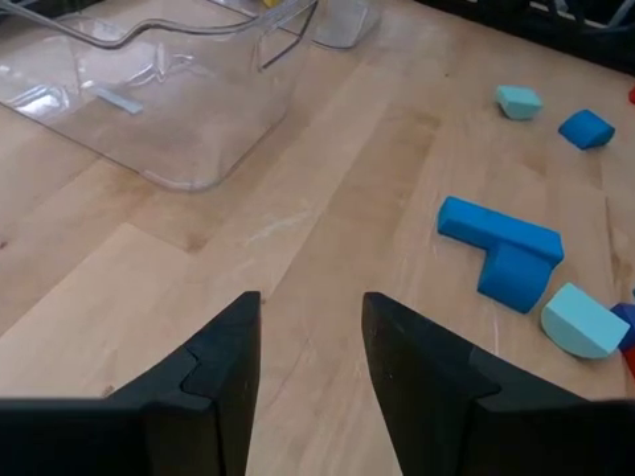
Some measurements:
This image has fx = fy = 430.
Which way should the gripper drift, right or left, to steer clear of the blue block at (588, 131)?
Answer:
Left
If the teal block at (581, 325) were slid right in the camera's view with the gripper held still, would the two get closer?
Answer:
No
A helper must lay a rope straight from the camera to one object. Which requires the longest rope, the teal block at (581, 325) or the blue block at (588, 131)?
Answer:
The blue block
